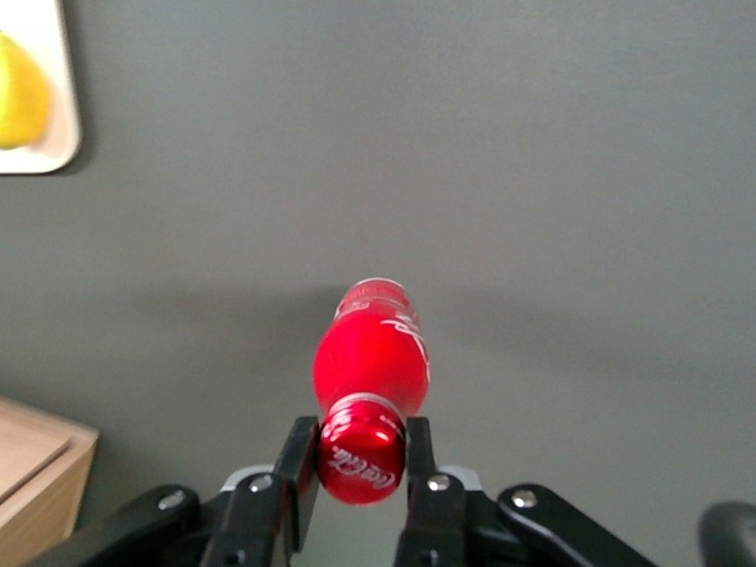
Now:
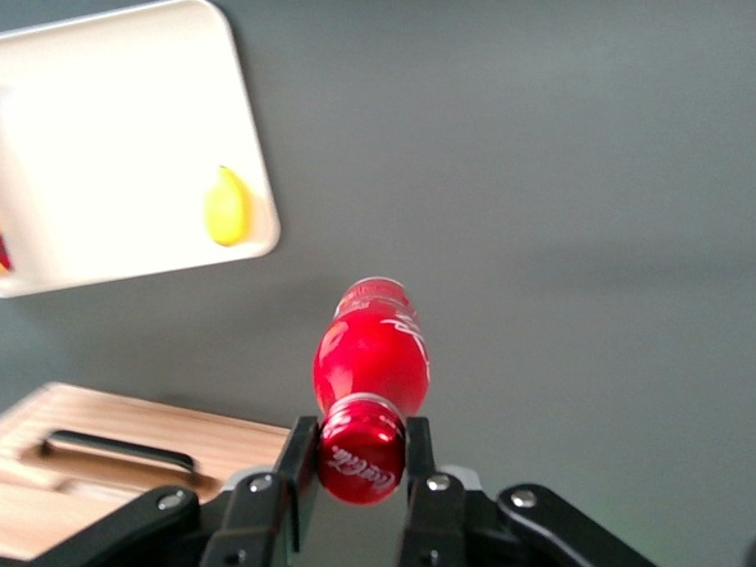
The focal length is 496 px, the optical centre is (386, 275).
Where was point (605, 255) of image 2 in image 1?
[506, 247]
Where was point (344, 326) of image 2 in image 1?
moved
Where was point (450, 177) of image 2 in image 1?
[313, 106]
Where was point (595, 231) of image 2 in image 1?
[496, 211]
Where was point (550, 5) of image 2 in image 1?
out of view
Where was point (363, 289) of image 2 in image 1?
moved
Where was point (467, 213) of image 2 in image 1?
[330, 159]
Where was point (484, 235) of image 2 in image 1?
[351, 193]
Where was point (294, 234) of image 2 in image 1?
[99, 151]
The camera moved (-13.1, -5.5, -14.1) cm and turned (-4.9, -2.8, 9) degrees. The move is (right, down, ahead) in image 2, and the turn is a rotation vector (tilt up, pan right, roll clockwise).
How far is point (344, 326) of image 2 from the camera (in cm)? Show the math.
In image 1: it moved, so can't triangulate
Depth by eye ≈ 19.4 cm
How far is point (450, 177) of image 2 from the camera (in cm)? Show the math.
In image 1: (313, 106)
Lens distortion: small
Corrected for the turn = (313, 106) rotated by (4.9, 2.8, -9) degrees = (306, 71)
Shift in x = 306 - 450 = -144 px
Pixels from centre = 306 - 386 = -80 px
Depth = (focal length × move right - pixels from centre × move ahead) / shift = (496 × (-13.1) - (-80) × (-14.1)) / (-144) = (-6497.6 - 1128) / (-144) = -7625.6 / (-144) = 53.0 cm
